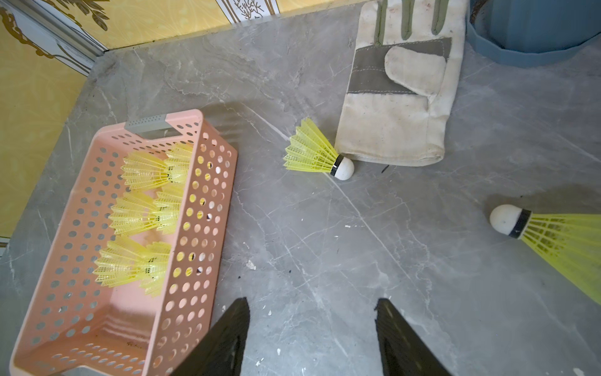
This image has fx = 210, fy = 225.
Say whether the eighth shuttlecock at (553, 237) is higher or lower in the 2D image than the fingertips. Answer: In the 2D image, the eighth shuttlecock at (553, 237) appears higher than the fingertips.
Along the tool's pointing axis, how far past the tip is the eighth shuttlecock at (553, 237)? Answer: 0.075m or so.
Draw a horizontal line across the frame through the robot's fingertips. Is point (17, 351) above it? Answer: No.
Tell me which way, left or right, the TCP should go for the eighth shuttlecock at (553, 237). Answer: I'd say right.
